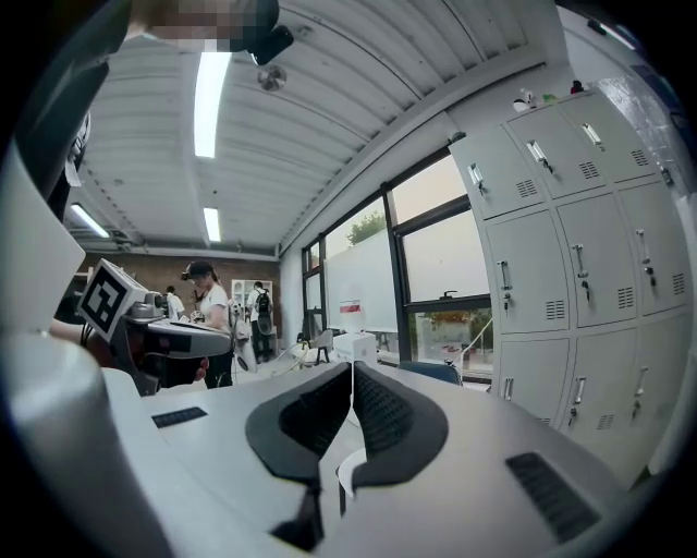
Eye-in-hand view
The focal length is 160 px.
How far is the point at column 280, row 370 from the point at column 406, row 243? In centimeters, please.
302.4 centimeters
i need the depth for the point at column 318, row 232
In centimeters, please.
326.9 centimeters
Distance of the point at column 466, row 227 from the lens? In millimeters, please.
1244 millimeters
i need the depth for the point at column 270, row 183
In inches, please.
83.3 inches
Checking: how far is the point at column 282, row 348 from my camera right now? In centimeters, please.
392.6 centimeters
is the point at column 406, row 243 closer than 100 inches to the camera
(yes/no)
yes
